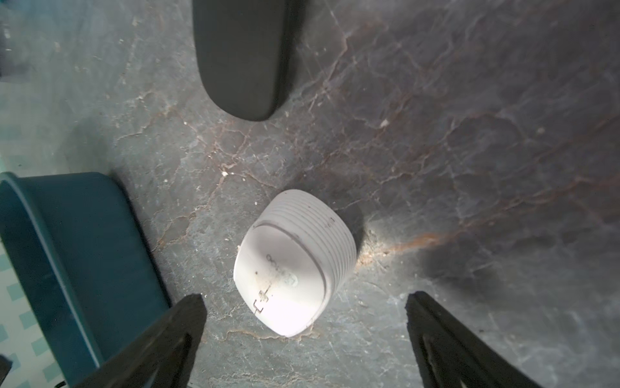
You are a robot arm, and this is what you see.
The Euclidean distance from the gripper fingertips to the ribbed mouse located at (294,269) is 0.019 m.
